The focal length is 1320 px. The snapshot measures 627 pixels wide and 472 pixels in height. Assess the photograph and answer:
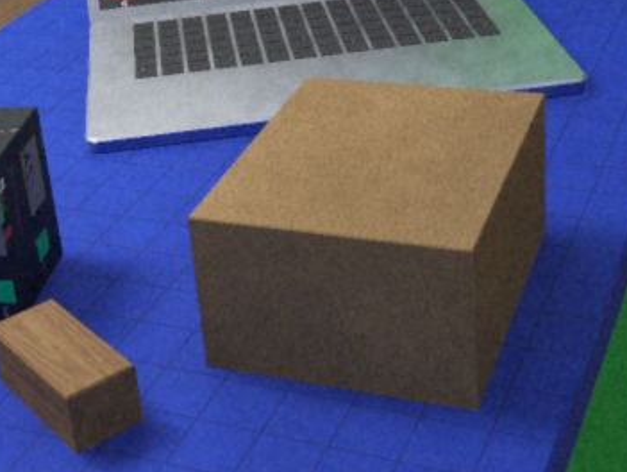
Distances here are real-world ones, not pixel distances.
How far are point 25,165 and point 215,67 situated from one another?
10.84 inches

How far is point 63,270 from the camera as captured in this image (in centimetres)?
72.2

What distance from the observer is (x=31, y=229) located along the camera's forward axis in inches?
27.04

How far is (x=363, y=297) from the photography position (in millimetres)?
583

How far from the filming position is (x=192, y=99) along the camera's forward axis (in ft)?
2.898

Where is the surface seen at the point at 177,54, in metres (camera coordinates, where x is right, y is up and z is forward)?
(-0.099, 0.132, 0.953)

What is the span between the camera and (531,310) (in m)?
0.660

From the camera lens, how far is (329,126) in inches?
26.23

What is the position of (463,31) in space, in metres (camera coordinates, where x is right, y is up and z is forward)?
(0.108, 0.147, 0.951)

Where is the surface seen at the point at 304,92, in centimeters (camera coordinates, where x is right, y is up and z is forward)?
(-0.5, 7.7, 70.5)

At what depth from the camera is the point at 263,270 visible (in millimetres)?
594

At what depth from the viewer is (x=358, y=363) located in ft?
1.977

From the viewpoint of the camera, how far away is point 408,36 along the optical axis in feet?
3.115
